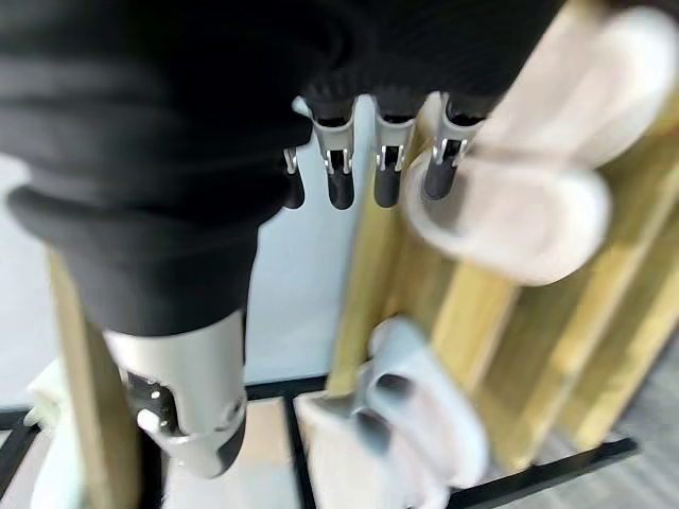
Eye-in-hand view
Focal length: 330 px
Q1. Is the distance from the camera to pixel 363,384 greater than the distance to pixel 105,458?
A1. yep

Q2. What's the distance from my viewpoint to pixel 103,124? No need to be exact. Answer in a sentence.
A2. Pixel 103,124 sits 42 millimeters from the camera.

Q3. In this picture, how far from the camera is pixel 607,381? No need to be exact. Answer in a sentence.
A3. Seen from the camera, pixel 607,381 lies at a depth of 537 millimeters.

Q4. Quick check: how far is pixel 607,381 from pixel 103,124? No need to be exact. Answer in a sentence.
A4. Measured point to point, pixel 607,381 and pixel 103,124 are 721 millimeters apart.

